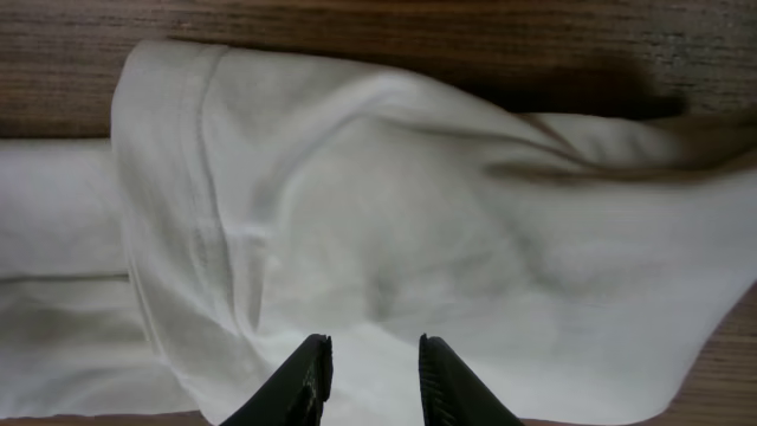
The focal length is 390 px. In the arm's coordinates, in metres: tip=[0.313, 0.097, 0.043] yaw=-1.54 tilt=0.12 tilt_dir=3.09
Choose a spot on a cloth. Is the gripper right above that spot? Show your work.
Cloth: pixel (363, 211)
Spot straight below the gripper: (376, 244)
Offset right in the image ≈ -0.005 m
Offset up in the image ≈ 0.012 m
Image right, in the arm's axes = (cos(yaw), sin(yaw)) = (cos(-1.54), sin(-1.54)) = (0.031, -1.000)
Image up, in the arm's axes = (-sin(yaw), cos(yaw)) = (1.000, 0.031)
Move = offset right × image right + offset up × image up = -0.005 × (0.031, -1.000) + 0.012 × (1.000, 0.031) = (0.012, 0.005) m
New position = tip + move = (0.313, 0.097) + (0.012, 0.005) = (0.325, 0.102) m
Length of the move = √(0.012² + 0.005²) = 0.013 m
Lined up (within 0.02 m)? 0.013 < 0.02, so yes
